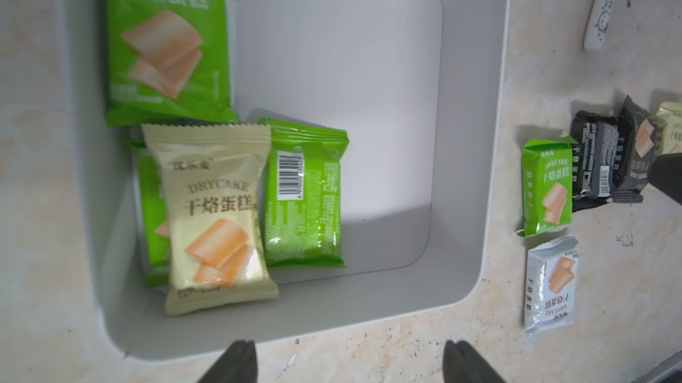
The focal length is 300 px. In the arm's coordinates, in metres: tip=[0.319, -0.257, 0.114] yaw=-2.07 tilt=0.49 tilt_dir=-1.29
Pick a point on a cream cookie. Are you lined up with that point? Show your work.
Cream cookie: pixel (215, 218)
Going straight down, the gripper lands at: (289, 252)
Gap right in the picture ≈ -0.037 m
Gap up in the picture ≈ 0.026 m
Picture right, in the arm's axes = (cos(yaw), sin(yaw)) = (cos(-2.07), sin(-2.07)) = (-0.479, -0.878)
Picture up, in the arm's axes = (-sin(yaw), cos(yaw)) = (0.878, -0.479)
Move = gap right × picture right + gap up × picture up = -0.037 × (-0.479, -0.878) + 0.026 × (0.878, -0.479) = (0.041, 0.020) m
Target = tip + move = (0.319, -0.257) + (0.041, 0.020) = (0.360, -0.237) m
Length of the move = √(0.041² + 0.020²) = 0.046 m
Lined up (within 0.02 m)? 0.046 ≥ 0.02, so no
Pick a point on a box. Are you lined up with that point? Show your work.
Box: pixel (494, 83)
Going straight down, the gripper lands at: (289, 252)
Gap right in the picture ≈ 0.108 m
Gap up in the picture ≈ 0.088 m
Picture right, in the arm's axes = (cos(yaw), sin(yaw)) = (cos(-2.07), sin(-2.07)) = (-0.479, -0.878)
Picture up, in the arm's axes = (-sin(yaw), cos(yaw)) = (0.878, -0.479)
Move = gap right × picture right + gap up × picture up = 0.108 × (-0.479, -0.878) + 0.088 × (0.878, -0.479) = (0.026, -0.137) m
Target = tip + move = (0.319, -0.257) + (0.026, -0.137) = (0.345, -0.394) m
Length of the move = √(0.026² + (-0.137)²) = 0.139 m
Lined up (within 0.02 m)? 0.139 ≥ 0.02, so no
